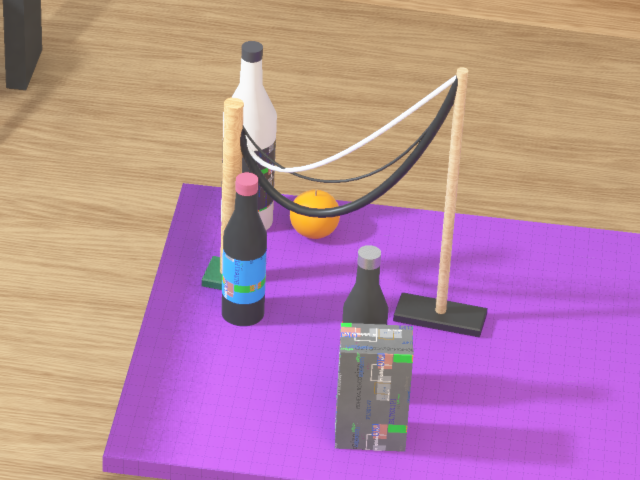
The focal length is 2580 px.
Under 6.5 metres from the camera, the bottle at [244, 257]? Answer yes or no.
=> Yes.
camera to the spot at [334, 193] longer than camera to the spot at [415, 302]? Answer yes or no.
=> Yes.
Are the camera and the spot at [255, 270] separated by more than 2 metres? Answer yes or no.
=> Yes.
